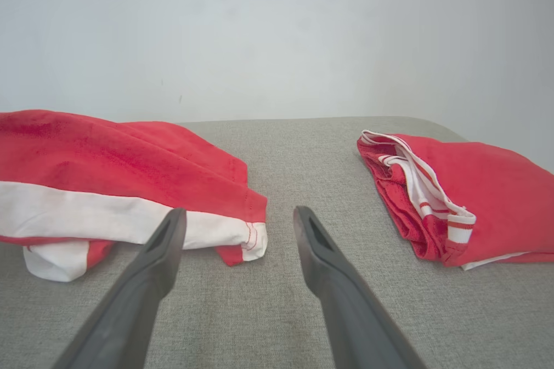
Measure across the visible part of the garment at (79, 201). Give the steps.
Actual size ≈ 11.7 cm
Edge pixels: (73, 278), (86, 116)
Apparent size = √((86 − 73)² + (278 − 116)²) = 163 px
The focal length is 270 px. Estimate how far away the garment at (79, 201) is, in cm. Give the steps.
Distance from the camera = focal length × actual size ÷ apparent size = 270 × 11.7 ÷ 163 = 19.4 cm
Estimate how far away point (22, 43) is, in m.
0.515
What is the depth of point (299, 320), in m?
0.169
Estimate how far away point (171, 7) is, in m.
0.496
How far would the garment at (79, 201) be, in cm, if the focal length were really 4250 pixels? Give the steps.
Distance from the camera = focal length × actual size ÷ apparent size = 4250 × 11.7 ÷ 163 = 305.1 cm
